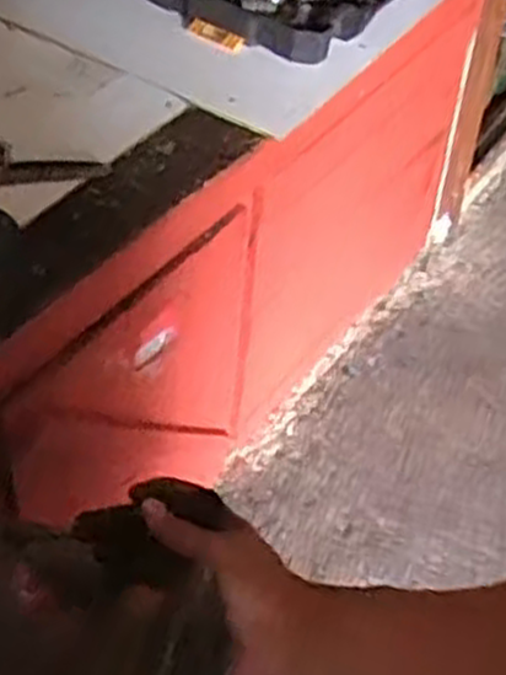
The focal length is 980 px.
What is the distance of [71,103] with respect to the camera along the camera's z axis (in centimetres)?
126.4

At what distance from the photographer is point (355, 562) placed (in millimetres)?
1595

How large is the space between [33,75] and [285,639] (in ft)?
2.999

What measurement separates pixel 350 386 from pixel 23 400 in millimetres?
862

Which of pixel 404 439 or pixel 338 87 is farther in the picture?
pixel 404 439

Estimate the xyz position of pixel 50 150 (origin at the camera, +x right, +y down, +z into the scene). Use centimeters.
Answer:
(-26.9, -24.8, 127.1)

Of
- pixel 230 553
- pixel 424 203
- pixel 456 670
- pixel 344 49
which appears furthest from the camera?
pixel 424 203

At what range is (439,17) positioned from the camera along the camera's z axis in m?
1.455

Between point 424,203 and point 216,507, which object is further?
point 424,203

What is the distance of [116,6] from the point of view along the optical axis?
137.6 cm

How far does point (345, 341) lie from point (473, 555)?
0.426 m

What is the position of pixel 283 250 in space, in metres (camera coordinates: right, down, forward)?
(0.045, -0.132, 1.480)

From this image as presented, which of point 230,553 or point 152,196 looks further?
point 152,196

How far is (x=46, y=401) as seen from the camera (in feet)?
3.438

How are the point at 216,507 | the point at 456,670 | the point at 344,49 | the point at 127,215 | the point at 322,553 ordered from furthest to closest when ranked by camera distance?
the point at 322,553, the point at 344,49, the point at 127,215, the point at 216,507, the point at 456,670

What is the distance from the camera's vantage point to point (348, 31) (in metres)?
1.299

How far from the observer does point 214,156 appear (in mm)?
1171

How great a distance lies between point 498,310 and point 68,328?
1113 mm

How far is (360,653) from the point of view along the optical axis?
0.538 m

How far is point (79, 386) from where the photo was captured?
3.625 feet

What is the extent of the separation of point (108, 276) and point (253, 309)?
493 millimetres

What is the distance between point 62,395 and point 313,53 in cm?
58.2

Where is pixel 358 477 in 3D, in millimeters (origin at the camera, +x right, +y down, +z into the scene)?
(168, 224, 1660)
